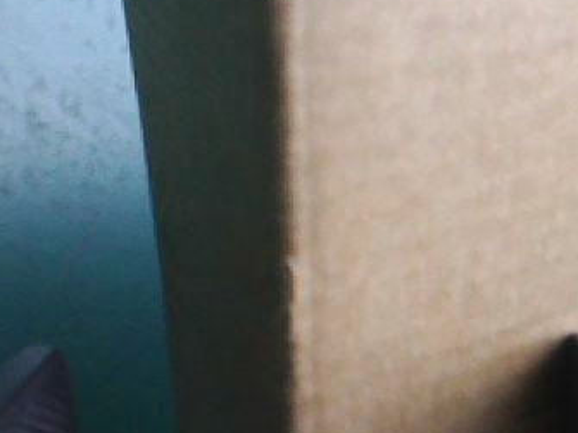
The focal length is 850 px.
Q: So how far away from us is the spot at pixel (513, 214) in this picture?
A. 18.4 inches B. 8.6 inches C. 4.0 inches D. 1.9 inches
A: C
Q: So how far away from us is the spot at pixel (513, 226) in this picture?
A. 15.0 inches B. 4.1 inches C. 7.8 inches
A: B
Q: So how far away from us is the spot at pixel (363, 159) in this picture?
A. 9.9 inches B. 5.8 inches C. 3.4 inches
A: C
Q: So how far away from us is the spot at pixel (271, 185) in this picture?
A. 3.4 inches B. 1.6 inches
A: A
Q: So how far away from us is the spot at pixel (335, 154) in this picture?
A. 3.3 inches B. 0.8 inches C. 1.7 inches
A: A
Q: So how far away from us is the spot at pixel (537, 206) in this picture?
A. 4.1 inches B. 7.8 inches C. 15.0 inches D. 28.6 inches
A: A
